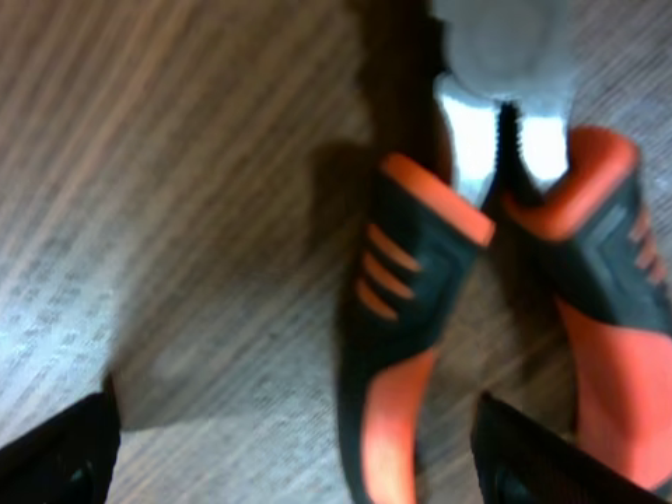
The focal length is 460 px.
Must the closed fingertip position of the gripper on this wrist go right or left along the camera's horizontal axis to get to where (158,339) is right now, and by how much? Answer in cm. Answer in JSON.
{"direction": "left", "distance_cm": 2.7}

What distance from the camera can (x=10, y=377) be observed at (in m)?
0.090

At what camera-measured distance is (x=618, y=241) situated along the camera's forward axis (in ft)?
0.234

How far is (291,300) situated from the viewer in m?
0.088

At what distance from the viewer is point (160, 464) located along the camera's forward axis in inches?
3.95

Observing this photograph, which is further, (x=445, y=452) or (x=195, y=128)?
(x=445, y=452)

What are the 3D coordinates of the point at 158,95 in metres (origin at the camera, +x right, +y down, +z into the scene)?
(-0.029, -0.026, 0.073)

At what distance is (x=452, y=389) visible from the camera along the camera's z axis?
0.320ft

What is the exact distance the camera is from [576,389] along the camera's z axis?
99 millimetres

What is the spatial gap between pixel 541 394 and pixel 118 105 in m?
0.100

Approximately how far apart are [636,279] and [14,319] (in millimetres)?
111

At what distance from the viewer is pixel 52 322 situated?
0.086 m

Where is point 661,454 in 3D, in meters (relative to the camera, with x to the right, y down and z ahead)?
(0.056, 0.035, 0.083)

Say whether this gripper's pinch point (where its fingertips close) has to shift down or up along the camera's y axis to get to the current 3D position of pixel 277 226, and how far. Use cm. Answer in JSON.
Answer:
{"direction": "up", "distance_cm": 3.9}

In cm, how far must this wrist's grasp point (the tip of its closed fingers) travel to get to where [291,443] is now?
1.0

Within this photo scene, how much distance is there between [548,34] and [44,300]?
3.81 inches

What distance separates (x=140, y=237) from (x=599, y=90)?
0.271 ft

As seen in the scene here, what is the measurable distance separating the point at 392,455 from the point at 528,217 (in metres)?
0.046

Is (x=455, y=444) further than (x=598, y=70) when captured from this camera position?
Yes

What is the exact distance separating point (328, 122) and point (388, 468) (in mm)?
62

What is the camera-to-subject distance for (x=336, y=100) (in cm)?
7.5

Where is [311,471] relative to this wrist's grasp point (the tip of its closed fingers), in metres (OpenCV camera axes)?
(0.003, 0.016, 0.009)

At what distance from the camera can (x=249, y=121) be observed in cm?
7.5

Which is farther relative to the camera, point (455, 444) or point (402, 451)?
point (455, 444)

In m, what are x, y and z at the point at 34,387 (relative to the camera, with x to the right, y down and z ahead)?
(-0.065, 0.029, 0.091)
